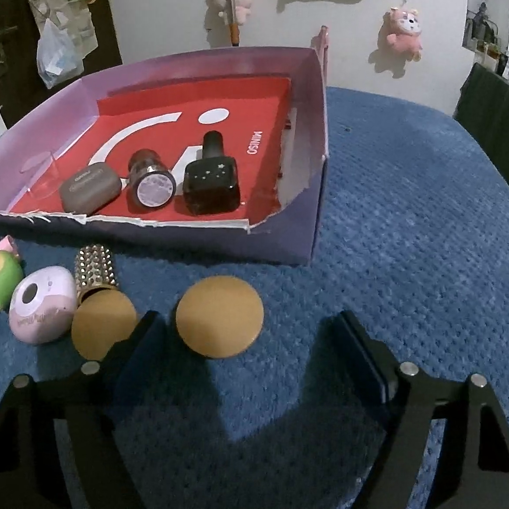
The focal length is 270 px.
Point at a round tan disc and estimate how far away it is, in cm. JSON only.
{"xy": [221, 310], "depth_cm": 11.1}
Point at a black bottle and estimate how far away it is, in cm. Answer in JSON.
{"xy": [211, 187], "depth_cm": 15.3}
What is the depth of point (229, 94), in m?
0.265
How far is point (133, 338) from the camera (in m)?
0.087
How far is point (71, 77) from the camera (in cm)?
75.6
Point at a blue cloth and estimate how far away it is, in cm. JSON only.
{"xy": [427, 245], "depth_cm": 14.2}
